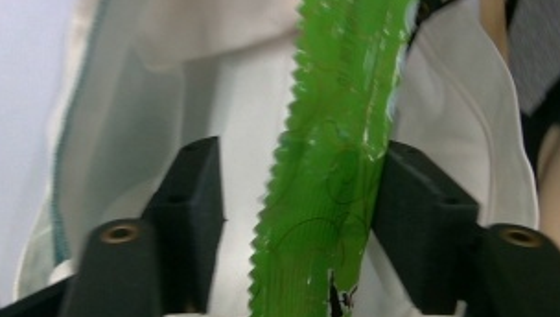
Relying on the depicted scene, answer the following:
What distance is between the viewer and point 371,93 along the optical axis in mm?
93

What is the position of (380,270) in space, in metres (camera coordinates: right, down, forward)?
(0.054, 0.060, 0.214)

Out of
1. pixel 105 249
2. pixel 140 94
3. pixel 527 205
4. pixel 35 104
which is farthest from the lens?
pixel 35 104

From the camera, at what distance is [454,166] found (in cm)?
22.6

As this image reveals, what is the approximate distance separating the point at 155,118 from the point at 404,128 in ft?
0.501

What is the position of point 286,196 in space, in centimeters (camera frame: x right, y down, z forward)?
(0.1, 0.8, 8.8)

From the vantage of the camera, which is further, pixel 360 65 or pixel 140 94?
pixel 140 94

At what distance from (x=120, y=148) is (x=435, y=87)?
17.6 cm

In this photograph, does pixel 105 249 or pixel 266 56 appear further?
pixel 266 56

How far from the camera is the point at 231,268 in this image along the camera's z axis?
246mm

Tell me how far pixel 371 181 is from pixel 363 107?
1.8 cm

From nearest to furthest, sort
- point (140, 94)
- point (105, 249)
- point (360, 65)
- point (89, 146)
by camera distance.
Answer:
point (105, 249) → point (360, 65) → point (89, 146) → point (140, 94)

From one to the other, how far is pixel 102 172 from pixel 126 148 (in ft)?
0.097

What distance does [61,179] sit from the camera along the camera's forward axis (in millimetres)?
134

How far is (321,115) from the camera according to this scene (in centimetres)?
9.0

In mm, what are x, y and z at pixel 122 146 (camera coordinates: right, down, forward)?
(-81, -6, 205)

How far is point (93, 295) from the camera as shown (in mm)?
60

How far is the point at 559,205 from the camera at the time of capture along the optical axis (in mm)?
348

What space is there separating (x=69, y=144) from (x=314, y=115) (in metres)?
0.097

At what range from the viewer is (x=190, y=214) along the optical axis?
0.261 feet

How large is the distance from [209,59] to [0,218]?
0.562 feet

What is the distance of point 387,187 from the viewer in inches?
3.84

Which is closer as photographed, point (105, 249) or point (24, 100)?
point (105, 249)
